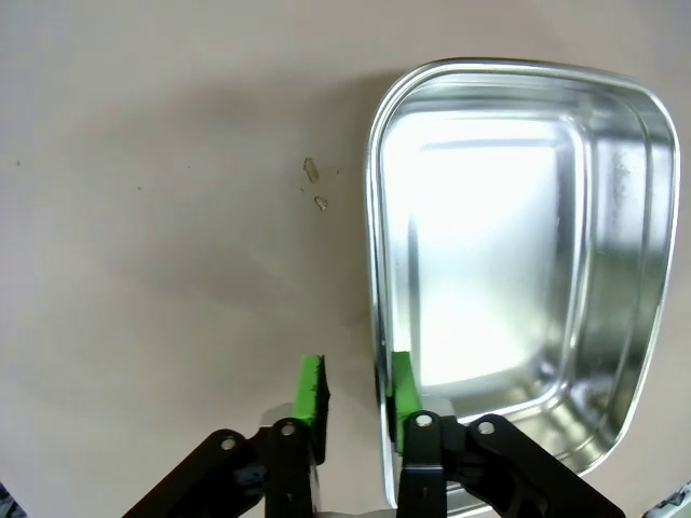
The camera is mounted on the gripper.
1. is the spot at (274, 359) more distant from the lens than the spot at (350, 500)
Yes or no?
No.
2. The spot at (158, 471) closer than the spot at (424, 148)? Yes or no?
No.
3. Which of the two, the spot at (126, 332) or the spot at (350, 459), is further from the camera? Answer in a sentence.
The farther one is the spot at (350, 459).
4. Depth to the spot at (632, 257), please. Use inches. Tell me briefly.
Close to 5.9 inches.
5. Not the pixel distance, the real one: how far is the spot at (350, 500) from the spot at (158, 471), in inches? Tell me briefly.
About 4.7 inches.
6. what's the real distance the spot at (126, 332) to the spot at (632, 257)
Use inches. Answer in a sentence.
It comes to 9.5 inches.
